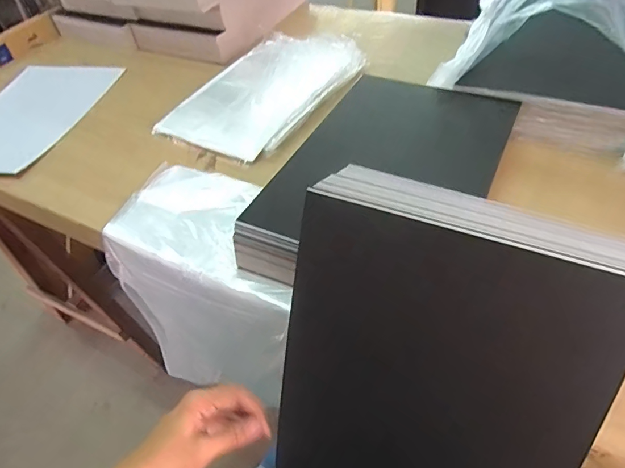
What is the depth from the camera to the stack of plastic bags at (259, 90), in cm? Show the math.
Opposite edges: (153, 133), (364, 56)
True size across the line of sight ≈ 41.6 cm
Apparent size = √((364 - 153)² + (133 - 56)²) = 225 px
Focal length ≈ 430 px
Distance = focal length × true size / apparent size = 430 × 41.6 / 225 = 79.5 cm
